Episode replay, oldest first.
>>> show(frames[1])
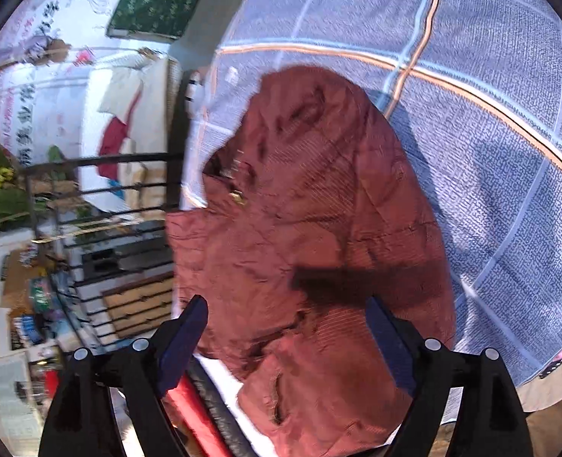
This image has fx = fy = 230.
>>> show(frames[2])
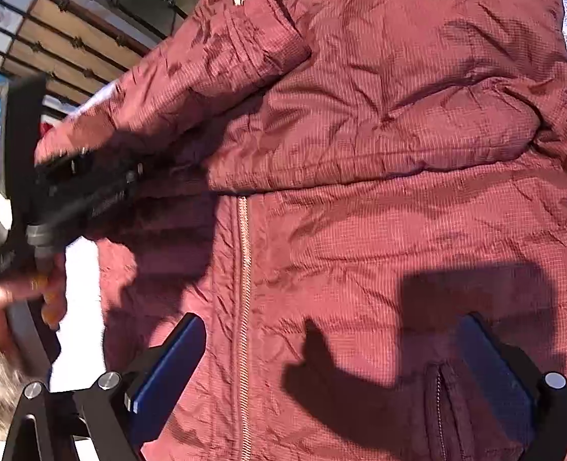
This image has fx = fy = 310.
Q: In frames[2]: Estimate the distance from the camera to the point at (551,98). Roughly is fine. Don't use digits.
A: One hundred thirty millimetres.
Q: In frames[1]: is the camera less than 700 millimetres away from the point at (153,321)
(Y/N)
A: N.
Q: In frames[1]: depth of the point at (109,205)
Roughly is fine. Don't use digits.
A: One thousand four hundred eight millimetres.
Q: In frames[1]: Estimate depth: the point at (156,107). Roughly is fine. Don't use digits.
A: One thousand thirty-one millimetres.
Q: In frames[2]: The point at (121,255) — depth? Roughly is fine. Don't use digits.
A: Three hundred ten millimetres.
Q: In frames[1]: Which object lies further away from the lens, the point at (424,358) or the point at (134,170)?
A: The point at (134,170).
